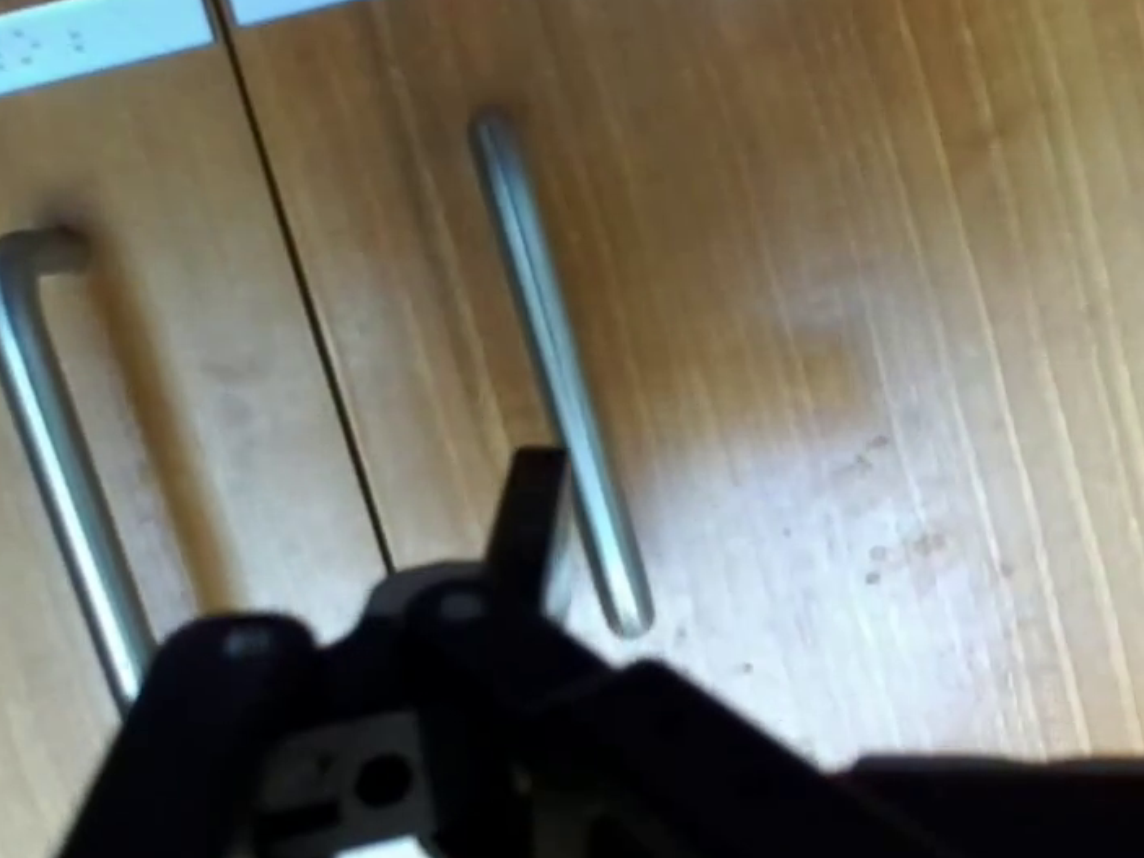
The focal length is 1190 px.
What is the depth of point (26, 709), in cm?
24.1
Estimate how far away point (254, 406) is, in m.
0.243
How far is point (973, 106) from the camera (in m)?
0.244
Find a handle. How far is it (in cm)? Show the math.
Location: (34, 253)
Edges: (26, 231), (94, 647)
Apparent span = √((94 - 26)² + (647 - 231)²) = 422 px
Actual span ≈ 7.6 cm
Distance from the camera = focal length × actual span / apparent span = 1190 × 7.6 / 422 = 21.4 cm
